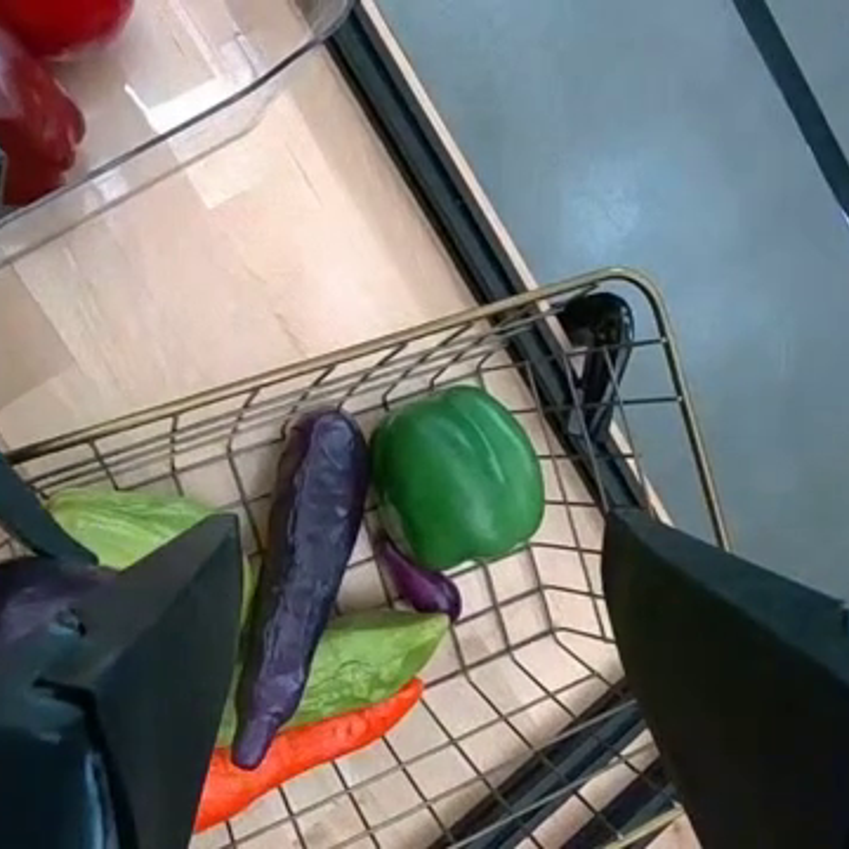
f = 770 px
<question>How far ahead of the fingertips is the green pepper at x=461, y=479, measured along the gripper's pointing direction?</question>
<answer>0.214 m</answer>
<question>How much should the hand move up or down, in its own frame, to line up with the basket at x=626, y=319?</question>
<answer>down: 0.035 m</answer>
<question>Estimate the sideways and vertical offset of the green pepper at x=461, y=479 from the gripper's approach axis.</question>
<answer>right: 0.042 m, down: 0.088 m</answer>
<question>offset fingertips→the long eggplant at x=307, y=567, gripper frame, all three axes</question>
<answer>left: 0.025 m, down: 0.124 m, forward: 0.201 m</answer>
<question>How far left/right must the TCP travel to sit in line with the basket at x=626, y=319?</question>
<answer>right: 0.138 m</answer>
